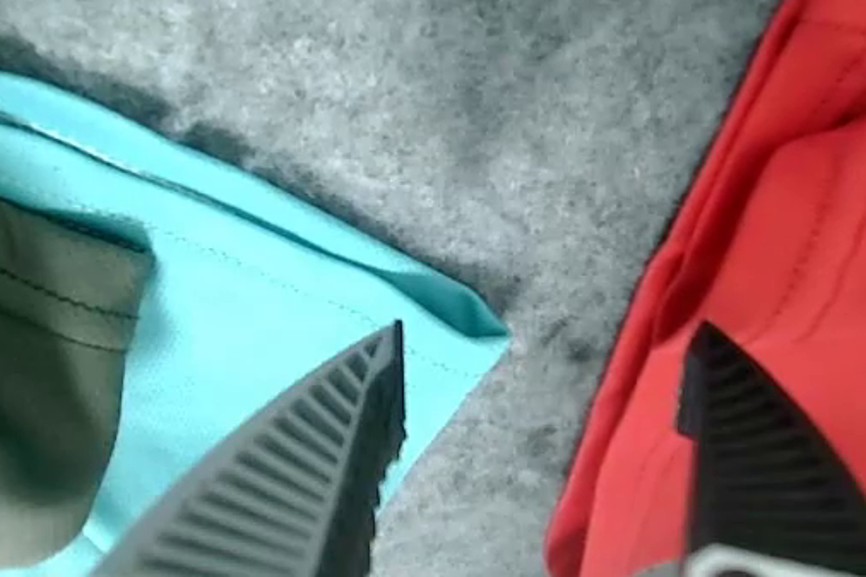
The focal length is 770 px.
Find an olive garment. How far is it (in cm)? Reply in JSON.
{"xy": [11, 358], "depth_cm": 13.1}
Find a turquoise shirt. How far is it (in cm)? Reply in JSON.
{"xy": [267, 305], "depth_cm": 15.0}
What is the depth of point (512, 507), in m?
0.199
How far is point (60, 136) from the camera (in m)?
0.128
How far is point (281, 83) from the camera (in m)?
0.130
